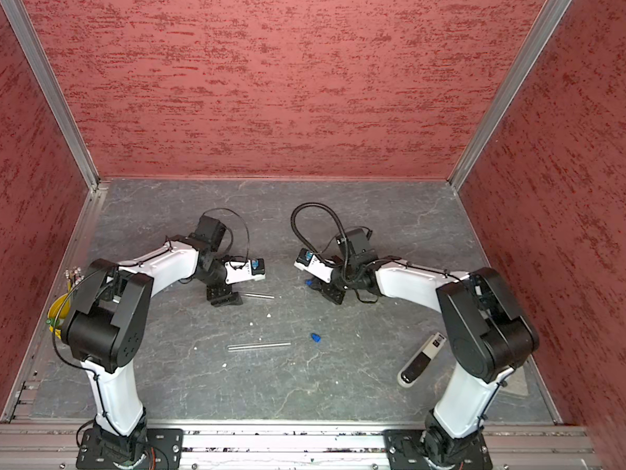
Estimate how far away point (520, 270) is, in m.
0.98
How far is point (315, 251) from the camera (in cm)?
85.1
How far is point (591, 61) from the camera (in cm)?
76.9
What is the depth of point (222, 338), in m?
0.90
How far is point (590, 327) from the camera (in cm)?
76.7
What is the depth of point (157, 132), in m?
1.12
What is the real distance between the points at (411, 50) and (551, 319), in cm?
71.1
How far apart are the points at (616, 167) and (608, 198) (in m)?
0.06
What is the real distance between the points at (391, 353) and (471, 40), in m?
0.77
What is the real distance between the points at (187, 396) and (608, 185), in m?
0.95
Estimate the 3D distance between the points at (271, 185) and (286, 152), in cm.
12.3
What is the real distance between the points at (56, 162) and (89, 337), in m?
0.72
